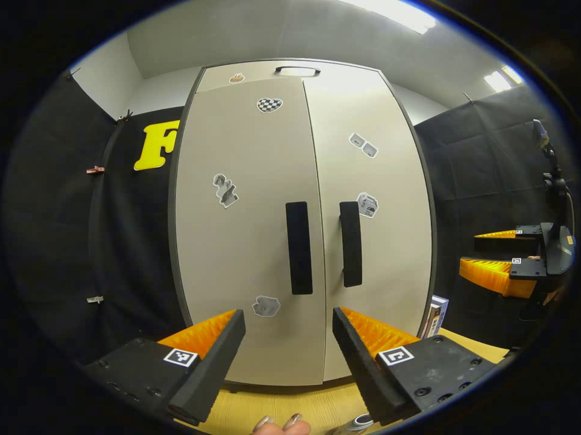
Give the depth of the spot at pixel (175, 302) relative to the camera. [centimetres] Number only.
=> 69.5
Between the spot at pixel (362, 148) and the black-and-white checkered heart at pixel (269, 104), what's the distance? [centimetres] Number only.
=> 19.2
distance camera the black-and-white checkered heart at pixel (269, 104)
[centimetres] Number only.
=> 30.1
